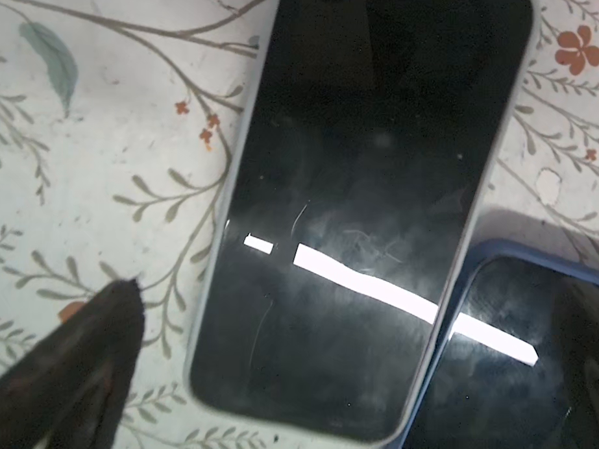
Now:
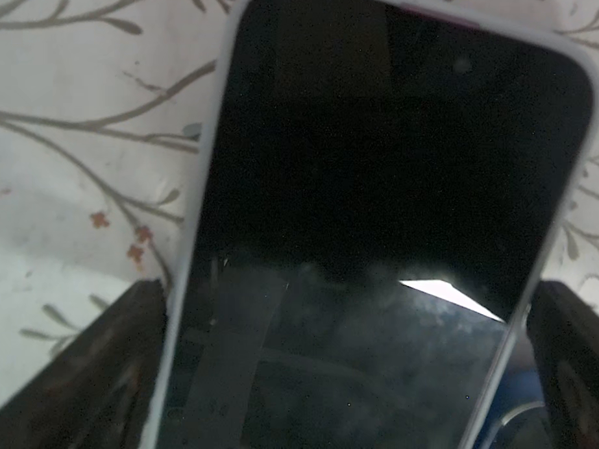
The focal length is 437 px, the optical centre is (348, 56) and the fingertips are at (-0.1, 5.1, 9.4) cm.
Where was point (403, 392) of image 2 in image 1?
[400, 243]
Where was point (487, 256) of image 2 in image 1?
[460, 135]
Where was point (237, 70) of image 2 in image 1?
out of view
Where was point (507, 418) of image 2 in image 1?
[479, 271]
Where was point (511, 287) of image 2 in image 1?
[478, 157]
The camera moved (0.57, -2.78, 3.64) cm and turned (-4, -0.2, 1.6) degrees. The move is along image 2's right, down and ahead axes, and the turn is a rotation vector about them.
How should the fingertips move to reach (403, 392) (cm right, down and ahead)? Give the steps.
Match in image 1: (400, 243)
Lens distortion: small
With the camera's turn undone = (400, 243) rotated by (4, 0.2, -1.6) degrees = (405, 206)
Disparity in y = 206 - 392 = -186 px
Pixels from centre = 206 - 56 = 150 px
Depth = (focal length * move down - pixels from centre * move ahead) / disparity = (437 * (-2.78) - 150 * 3.64) / (-186) = (-1214.86 - 546) / (-186) = -1760.86 / (-186) = 9.5 cm
Right of the camera: about 1.2 cm
Down from the camera: about 6.8 cm
Offset = (right, down, depth) - fingertips = (1.2, 6.8, 9.5) - (-0.1, 5.1, 9.4) = (1.3, 1.7, 0.1) cm
Would the fingertips close on that exact spot? maybe
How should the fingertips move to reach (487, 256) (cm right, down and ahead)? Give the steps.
Match in image 1: (460, 135)
Lens distortion: small
With the camera's turn undone = (460, 135) rotated by (4, 0.2, -1.6) degrees = (462, 101)
Disparity in y = 101 - 256 = -155 px
Pixels from centre = 101 - 56 = 45 px
Depth = (focal length * move down - pixels from centre * move ahead) / disparity = (437 * (-2.78) - 45 * 3.64) / (-155) = (-1214.86 - 163.8) / (-155) = -1378.66 / (-155) = 8.9 cm
Right of the camera: about 2.8 cm
Down from the camera: about 3.8 cm
Offset = (right, down, depth) - fingertips = (2.8, 3.8, 8.9) - (-0.1, 5.1, 9.4) = (2.9, -1.3, -0.5) cm
Would the fingertips close on that exact spot? maybe
